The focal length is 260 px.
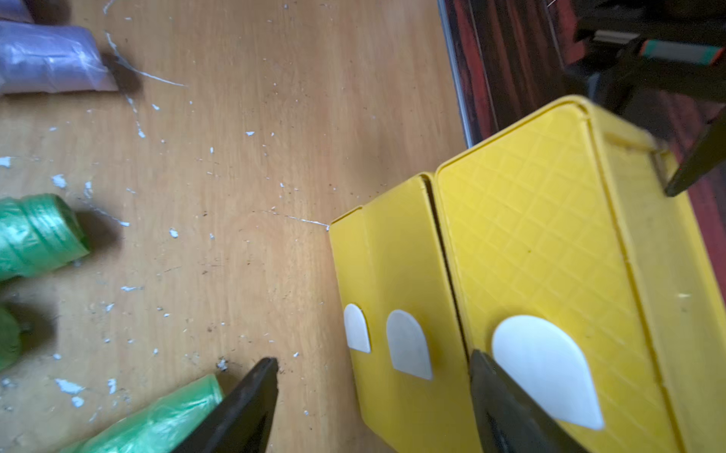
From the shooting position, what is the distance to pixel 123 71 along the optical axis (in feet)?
0.676

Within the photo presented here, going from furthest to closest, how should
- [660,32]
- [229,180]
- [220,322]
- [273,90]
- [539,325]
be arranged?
1. [273,90]
2. [229,180]
3. [220,322]
4. [660,32]
5. [539,325]

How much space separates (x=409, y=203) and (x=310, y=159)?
15.9 centimetres

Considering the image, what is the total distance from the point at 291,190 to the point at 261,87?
106 mm

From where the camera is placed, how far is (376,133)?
13.46 inches

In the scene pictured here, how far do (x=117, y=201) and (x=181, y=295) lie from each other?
78 mm

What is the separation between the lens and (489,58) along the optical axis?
461mm

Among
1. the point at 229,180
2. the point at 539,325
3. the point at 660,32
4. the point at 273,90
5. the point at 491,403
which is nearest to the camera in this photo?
the point at 491,403

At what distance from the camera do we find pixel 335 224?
9.92 inches

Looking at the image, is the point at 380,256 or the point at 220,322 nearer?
the point at 380,256

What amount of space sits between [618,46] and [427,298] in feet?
0.581

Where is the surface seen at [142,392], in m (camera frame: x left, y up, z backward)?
(0.150, -0.105, -0.178)

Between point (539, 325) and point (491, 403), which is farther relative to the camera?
point (539, 325)

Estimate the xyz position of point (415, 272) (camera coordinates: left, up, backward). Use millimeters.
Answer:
(-33, -27, -160)

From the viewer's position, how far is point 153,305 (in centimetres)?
18.9

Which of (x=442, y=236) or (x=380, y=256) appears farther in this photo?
(x=380, y=256)

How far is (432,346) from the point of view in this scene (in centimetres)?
15.5

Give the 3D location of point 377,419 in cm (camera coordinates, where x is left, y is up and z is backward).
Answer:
(-1.3, -15.6, -22.3)

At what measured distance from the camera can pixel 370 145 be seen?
1.088ft

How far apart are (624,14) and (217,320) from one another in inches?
12.84

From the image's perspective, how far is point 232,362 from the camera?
0.208 meters

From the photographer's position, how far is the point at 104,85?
0.185 m

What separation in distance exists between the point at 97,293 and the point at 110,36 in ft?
0.610
